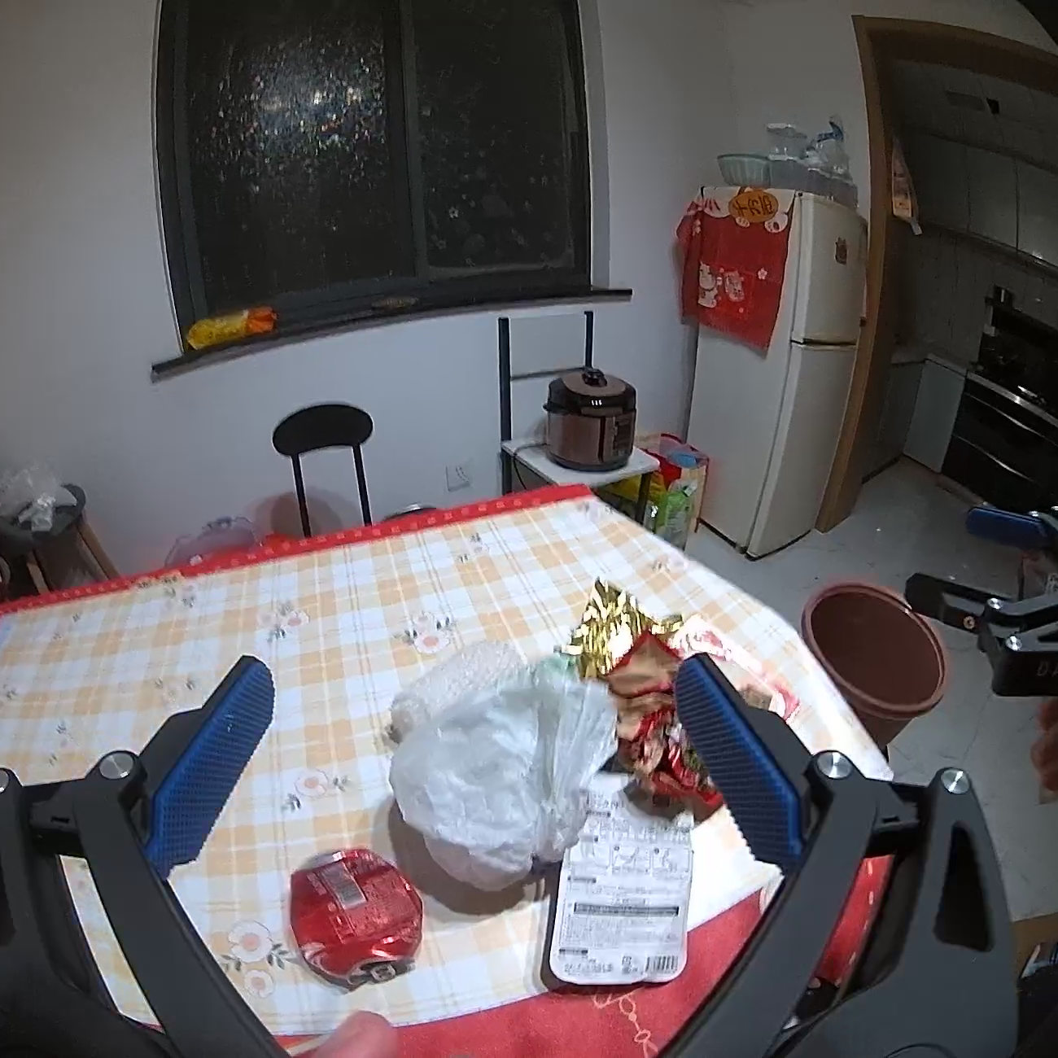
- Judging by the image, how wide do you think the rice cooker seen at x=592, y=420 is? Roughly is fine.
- 273 millimetres
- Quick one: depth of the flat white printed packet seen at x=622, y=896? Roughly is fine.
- 274 millimetres
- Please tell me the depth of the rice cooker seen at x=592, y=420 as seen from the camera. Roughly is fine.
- 1386 millimetres
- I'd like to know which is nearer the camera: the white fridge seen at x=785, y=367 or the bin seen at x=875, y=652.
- the bin
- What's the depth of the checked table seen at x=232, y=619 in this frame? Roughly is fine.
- 583 millimetres
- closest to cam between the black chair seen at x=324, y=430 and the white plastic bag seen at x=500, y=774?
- the white plastic bag
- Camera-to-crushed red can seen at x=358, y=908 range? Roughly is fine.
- 271 millimetres
